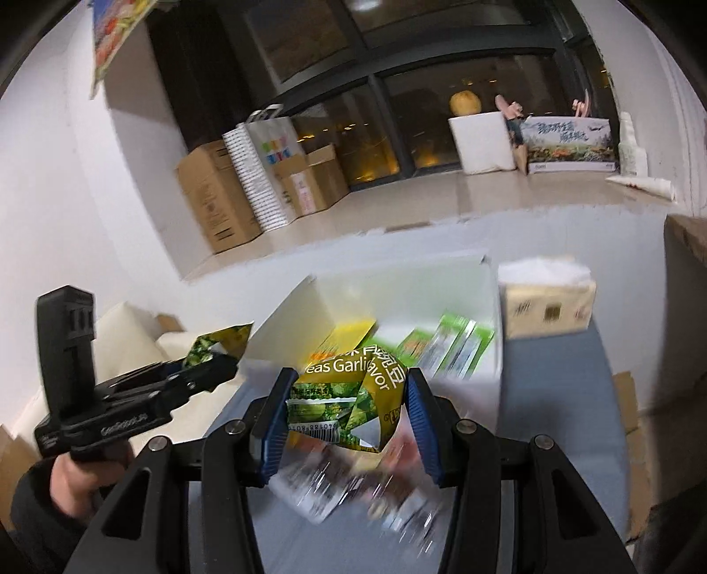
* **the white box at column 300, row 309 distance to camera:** 0.421 meters
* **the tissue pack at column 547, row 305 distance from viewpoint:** 0.276 meters
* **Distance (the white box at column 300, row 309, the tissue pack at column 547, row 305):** 0.358 meters
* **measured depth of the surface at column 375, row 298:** 0.421 meters
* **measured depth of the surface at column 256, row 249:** 0.733 meters
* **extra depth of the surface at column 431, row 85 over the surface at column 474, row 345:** 0.349 meters
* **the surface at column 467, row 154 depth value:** 0.638 meters
